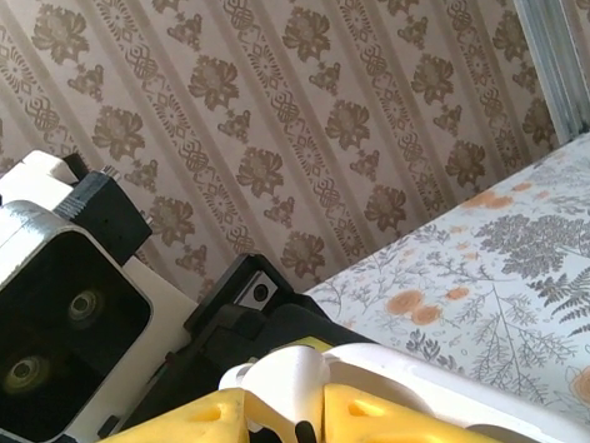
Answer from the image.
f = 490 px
deeper of pixel [294, 19] and pixel [348, 377]:
pixel [294, 19]
pixel [53, 158] depth value (mm):
134
lens-to-pixel [99, 28] distance (mm):
600
pixel [488, 245] distance to camera (mm):
537
nearest pick (pixel [491, 298], pixel [229, 401]):
pixel [229, 401]
d(pixel [348, 377], pixel [488, 245]) (mm):
484
